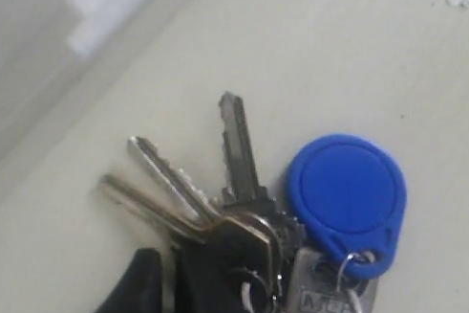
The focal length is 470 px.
(1) width of the oval bright blue fob? Answer in m. Digits only.
Solution: 0.029
(2) Tell me how far into the scene the oval bright blue fob sits, measured from the camera. Answer in m. Digits only.
Solution: 0.120
